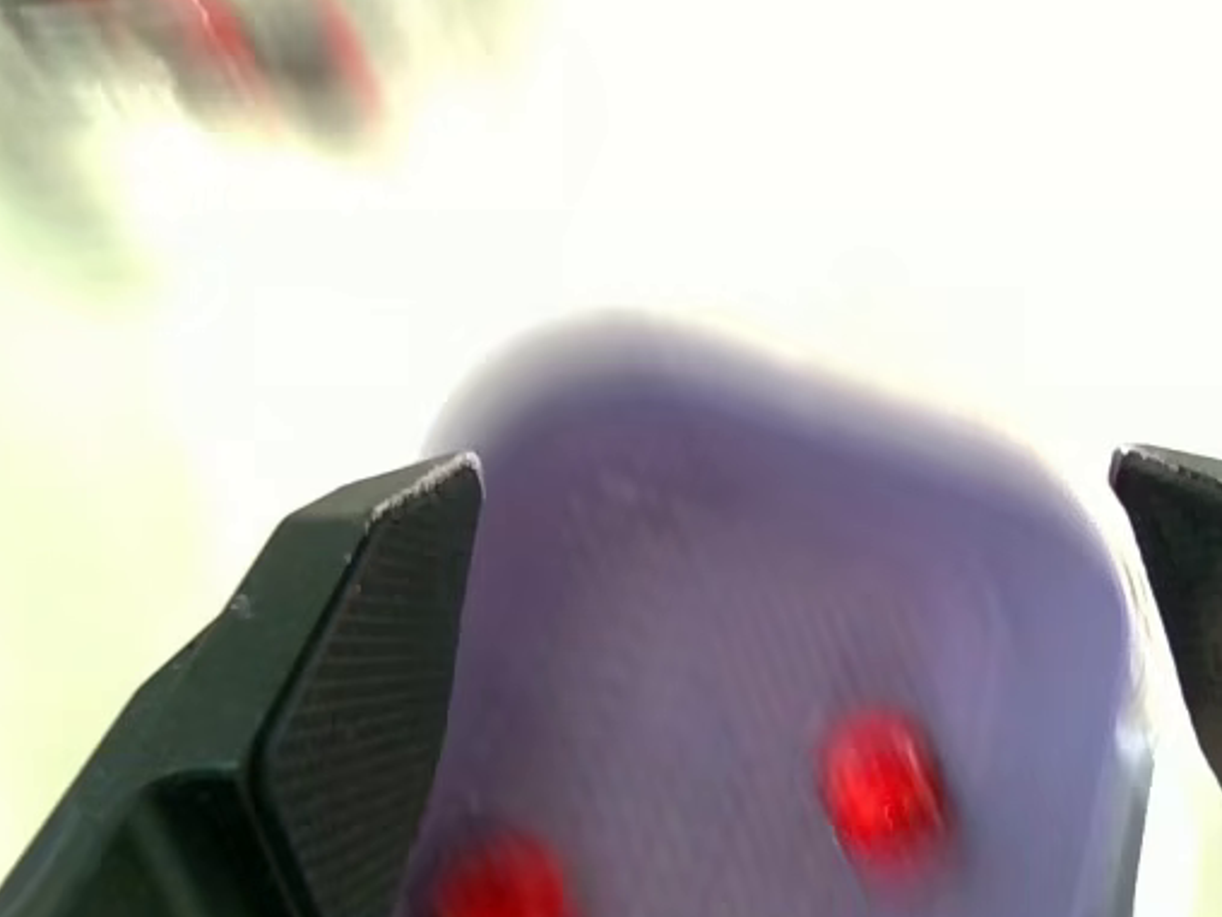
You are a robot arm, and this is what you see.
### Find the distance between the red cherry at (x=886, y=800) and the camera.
Approx. 20.9 centimetres

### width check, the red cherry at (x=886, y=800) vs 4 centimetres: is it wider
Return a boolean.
False

